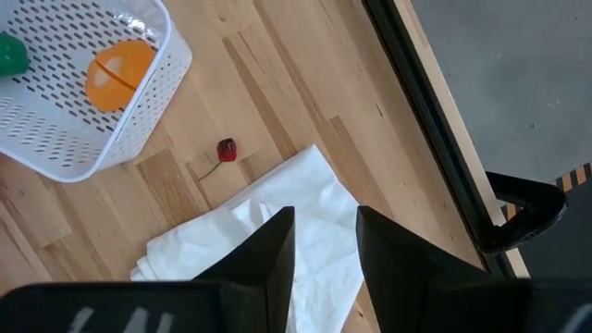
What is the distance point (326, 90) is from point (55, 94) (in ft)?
0.854

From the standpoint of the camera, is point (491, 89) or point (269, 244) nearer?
point (269, 244)

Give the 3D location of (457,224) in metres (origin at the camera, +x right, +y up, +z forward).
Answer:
(0.169, -0.062, 0.324)

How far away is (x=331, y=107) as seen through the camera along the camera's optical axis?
303 millimetres

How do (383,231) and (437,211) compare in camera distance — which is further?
(437,211)

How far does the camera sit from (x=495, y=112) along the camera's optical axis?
1.179m

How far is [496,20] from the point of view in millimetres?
1138

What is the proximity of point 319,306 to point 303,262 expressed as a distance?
66mm

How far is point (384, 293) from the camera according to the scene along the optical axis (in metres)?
0.079

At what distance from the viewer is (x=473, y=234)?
321 mm

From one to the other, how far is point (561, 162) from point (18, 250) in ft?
5.405

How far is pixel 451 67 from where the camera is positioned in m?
1.144

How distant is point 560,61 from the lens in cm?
117.9

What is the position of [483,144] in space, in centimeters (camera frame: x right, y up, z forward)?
(72.4, 8.8, 119.0)

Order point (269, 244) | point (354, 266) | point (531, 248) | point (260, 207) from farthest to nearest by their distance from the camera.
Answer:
point (531, 248) > point (354, 266) > point (260, 207) > point (269, 244)

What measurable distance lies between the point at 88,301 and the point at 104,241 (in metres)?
0.327

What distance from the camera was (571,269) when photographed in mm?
1270
